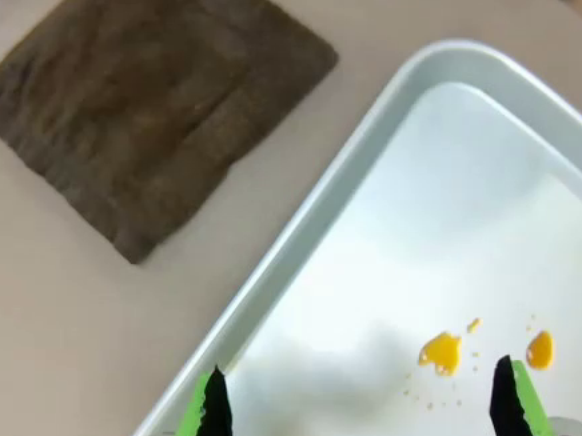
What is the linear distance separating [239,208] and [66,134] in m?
0.105

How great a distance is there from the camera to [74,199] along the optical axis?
9.50 inches

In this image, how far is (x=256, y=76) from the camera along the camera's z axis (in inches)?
10.30

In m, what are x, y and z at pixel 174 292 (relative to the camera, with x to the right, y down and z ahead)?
(-0.060, 0.039, 0.244)

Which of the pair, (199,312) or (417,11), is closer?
(199,312)

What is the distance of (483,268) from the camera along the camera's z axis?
0.252 m

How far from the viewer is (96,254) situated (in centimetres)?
24.7

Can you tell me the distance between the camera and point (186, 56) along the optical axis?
26.2cm

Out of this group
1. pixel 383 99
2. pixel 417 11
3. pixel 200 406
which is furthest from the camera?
pixel 417 11

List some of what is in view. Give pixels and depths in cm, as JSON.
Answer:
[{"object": "silver tray", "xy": [429, 74], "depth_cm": 25.9}]

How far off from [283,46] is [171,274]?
0.141m

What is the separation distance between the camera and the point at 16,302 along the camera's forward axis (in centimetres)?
24.0

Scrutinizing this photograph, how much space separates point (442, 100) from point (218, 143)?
0.131m

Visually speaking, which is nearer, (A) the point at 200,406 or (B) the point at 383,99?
(A) the point at 200,406

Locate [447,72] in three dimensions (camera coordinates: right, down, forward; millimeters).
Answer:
(91, -84, 263)

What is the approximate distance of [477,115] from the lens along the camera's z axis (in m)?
0.269

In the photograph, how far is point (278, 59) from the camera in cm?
26.4

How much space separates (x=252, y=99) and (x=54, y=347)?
0.571ft
